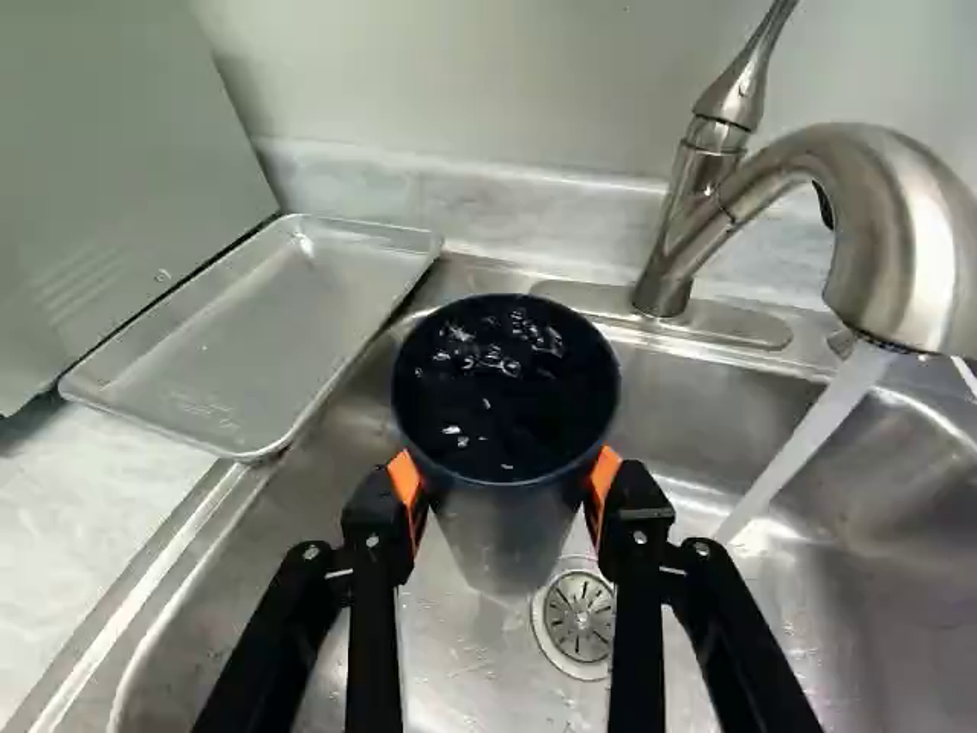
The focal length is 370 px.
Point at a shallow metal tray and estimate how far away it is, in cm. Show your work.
Pixel: (229, 362)
Edges: (150, 425), (420, 231)
Span in the image = sqrt((420 - 150)^2 + (425 - 231)^2) = 332 px
Real span ≈ 33.1 cm
Depth = focal length * real span / span in the image = 370 * 33.1 / 332 = 36.9 cm
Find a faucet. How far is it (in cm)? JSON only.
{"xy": [901, 289], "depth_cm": 11.8}
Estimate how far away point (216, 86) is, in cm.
36.3
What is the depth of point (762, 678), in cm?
8.4
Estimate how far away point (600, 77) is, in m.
0.339
